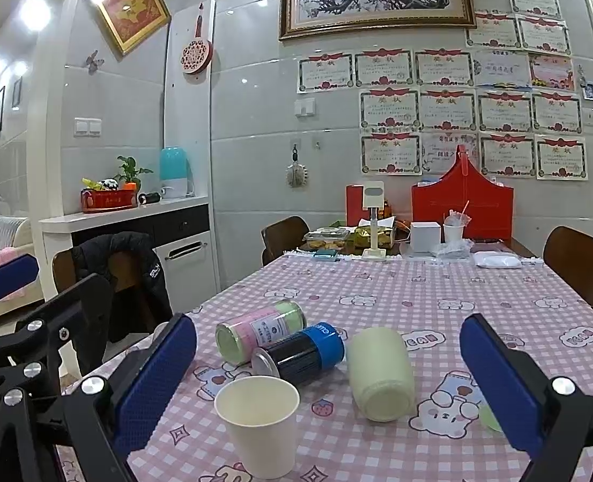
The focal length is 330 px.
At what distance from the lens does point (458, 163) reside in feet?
3.863

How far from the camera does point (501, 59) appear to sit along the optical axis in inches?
43.23

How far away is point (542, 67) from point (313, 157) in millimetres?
1194

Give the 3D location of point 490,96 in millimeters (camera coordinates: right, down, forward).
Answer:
(838, -625, 1161)

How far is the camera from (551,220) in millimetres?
1160

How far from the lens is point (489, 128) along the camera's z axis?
1.198 meters

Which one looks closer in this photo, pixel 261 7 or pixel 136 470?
pixel 136 470

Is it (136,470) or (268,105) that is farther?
(268,105)

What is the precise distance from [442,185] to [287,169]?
749mm

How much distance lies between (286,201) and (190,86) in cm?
88.3

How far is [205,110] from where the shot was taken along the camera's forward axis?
166.6cm

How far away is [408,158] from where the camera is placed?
1365mm

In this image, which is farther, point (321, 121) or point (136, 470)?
point (321, 121)

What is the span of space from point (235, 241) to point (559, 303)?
1535 millimetres

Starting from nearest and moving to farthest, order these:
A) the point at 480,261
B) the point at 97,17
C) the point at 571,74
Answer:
the point at 480,261, the point at 571,74, the point at 97,17

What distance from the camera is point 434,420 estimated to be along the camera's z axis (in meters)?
0.309

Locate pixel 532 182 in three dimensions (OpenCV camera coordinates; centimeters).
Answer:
(102.7, -24.7, 116.8)

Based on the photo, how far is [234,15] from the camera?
151.8 centimetres

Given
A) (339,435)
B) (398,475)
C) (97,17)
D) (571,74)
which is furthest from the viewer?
(97,17)

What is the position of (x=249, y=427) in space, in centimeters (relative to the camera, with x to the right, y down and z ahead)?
(-3.9, 14.4, 22.6)

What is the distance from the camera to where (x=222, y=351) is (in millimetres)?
467

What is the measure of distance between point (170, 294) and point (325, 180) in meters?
0.917

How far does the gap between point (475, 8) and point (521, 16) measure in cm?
23.3
